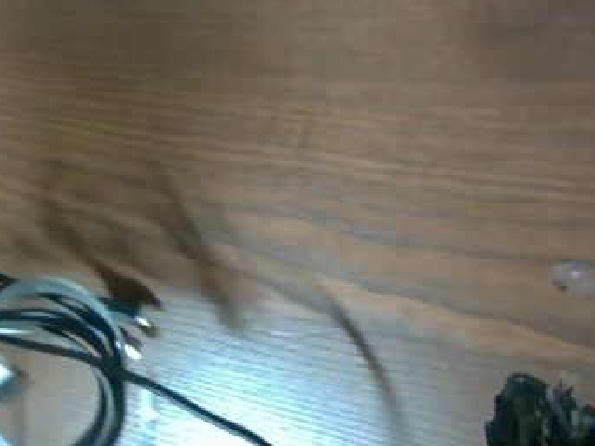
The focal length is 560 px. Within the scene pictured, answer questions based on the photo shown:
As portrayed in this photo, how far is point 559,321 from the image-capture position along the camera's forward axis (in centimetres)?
29.2

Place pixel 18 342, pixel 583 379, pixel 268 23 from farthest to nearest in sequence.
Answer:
pixel 18 342, pixel 268 23, pixel 583 379

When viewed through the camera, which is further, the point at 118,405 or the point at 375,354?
the point at 118,405

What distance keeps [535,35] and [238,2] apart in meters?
0.152

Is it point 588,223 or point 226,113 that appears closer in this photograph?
point 588,223

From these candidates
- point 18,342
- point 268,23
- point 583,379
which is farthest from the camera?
point 18,342

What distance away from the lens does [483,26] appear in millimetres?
299

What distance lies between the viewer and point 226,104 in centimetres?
32.3

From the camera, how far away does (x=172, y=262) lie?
32.9 centimetres

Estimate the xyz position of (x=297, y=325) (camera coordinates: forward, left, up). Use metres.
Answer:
(0.315, 0.001, -0.057)

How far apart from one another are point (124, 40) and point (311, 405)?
0.793 feet

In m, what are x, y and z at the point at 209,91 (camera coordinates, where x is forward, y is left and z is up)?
(0.325, 0.052, 0.077)

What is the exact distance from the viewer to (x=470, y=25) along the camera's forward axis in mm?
300

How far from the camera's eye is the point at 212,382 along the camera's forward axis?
0.324m

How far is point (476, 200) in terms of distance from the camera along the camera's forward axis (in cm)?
29.9

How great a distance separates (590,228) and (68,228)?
28.5 centimetres

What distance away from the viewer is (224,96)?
0.323m

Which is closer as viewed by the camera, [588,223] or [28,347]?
[588,223]

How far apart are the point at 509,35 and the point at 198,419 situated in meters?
0.262

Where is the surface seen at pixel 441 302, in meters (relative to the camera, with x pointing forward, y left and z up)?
(0.302, -0.071, -0.041)

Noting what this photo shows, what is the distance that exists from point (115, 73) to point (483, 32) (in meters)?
0.205

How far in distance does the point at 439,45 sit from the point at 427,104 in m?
0.030

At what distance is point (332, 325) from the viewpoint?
31.2 centimetres
